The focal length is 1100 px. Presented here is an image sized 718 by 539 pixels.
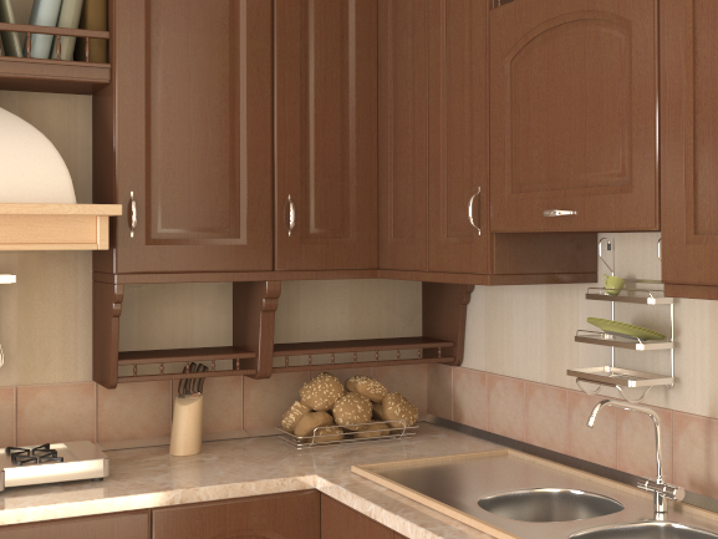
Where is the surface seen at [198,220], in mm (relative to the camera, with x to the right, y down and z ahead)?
(-405, -124, 2852)

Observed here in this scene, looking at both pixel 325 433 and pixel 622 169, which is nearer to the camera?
pixel 622 169

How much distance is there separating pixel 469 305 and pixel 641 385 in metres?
0.95

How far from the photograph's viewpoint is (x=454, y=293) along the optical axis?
324cm

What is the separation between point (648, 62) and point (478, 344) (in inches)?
53.5

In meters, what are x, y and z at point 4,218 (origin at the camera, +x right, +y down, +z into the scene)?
(-0.79, -0.12, 2.56)

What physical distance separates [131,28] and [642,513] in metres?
1.67

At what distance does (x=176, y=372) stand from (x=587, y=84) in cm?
153

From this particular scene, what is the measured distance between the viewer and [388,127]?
298 cm

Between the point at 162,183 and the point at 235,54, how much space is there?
1.28 feet

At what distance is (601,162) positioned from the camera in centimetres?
210

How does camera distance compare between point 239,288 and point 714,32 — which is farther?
point 239,288

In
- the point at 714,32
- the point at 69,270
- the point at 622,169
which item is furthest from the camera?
the point at 69,270

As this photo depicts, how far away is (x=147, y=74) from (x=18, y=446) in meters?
1.02

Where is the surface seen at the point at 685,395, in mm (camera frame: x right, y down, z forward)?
(702, 272, 2337)

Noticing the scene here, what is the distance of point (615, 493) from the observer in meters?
2.38

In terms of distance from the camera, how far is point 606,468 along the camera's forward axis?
2581 millimetres

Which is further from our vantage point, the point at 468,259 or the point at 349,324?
the point at 349,324

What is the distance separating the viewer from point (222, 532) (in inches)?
101

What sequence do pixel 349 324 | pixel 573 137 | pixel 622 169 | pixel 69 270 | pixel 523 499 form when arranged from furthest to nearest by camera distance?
pixel 349 324
pixel 69 270
pixel 523 499
pixel 573 137
pixel 622 169

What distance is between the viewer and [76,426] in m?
3.03

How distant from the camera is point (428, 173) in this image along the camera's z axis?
277cm

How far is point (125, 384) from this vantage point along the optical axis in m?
3.08
